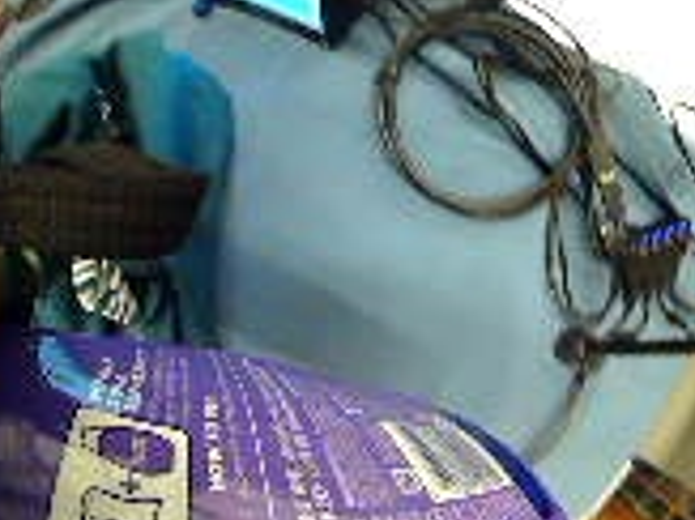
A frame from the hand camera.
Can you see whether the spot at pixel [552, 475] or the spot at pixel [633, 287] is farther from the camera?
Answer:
Checking the spot at pixel [552, 475] against the spot at pixel [633, 287], the farther from the camera turns out to be the spot at pixel [552, 475].
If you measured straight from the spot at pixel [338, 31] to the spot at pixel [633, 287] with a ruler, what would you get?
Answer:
From the spot at pixel [338, 31] to the spot at pixel [633, 287] it is 30.4cm.
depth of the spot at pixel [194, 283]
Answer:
The distance between the lens and the spot at pixel [194, 283] is 21.1cm.
